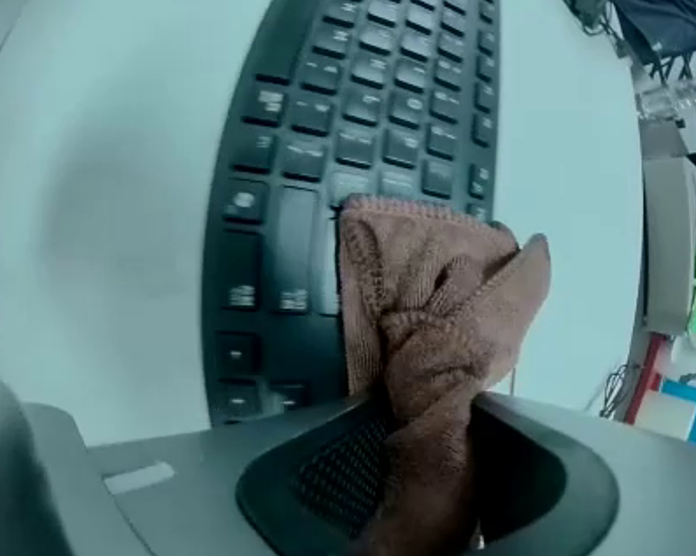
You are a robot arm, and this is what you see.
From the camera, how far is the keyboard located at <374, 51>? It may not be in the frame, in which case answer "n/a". approx. 9.7 cm
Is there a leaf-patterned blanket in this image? no
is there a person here no
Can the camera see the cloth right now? yes
